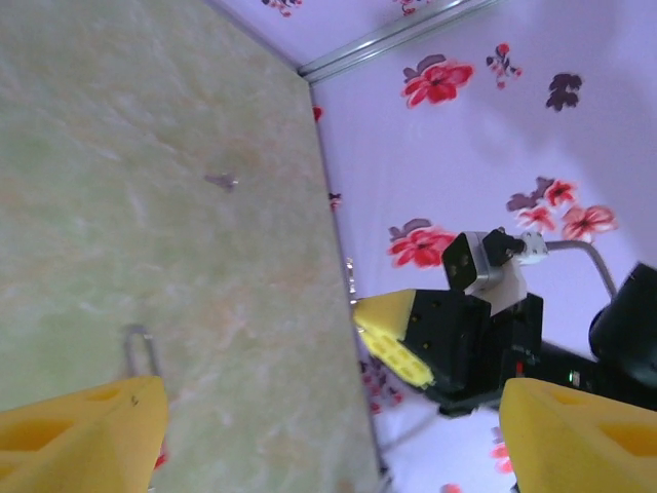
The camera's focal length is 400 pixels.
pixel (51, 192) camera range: 29.0 cm.
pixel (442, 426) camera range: 66.5 cm.
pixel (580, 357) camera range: 26.0 cm.
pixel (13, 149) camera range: 27.4 cm.
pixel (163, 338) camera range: 34.9 cm.
